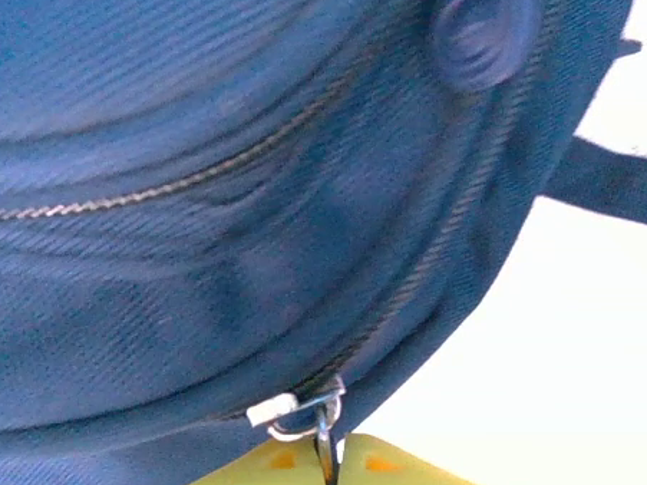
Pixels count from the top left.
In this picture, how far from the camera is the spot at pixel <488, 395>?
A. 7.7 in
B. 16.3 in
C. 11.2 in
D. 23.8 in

A

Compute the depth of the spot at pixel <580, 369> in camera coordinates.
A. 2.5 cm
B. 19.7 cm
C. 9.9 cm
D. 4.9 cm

B

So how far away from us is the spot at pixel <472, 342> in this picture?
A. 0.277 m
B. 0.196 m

B

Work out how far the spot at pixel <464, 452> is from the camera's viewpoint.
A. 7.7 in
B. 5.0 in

A

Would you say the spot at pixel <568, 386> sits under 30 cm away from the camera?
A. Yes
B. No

A

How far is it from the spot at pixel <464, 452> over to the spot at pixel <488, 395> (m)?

0.022 m.

